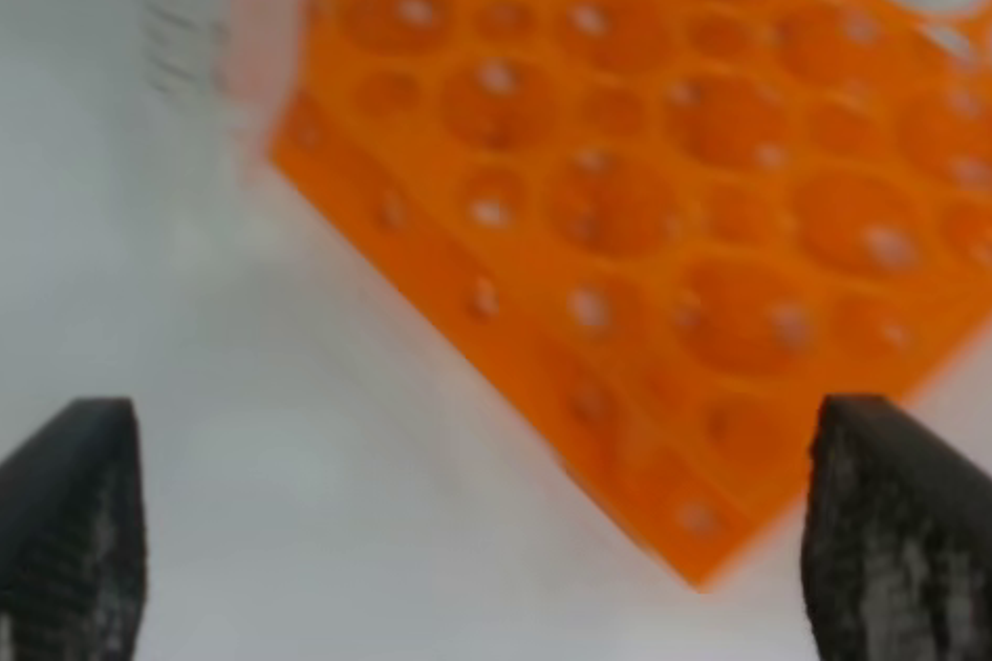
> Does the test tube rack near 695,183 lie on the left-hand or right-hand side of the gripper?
right
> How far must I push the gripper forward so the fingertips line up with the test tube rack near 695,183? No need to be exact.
0.16 metres
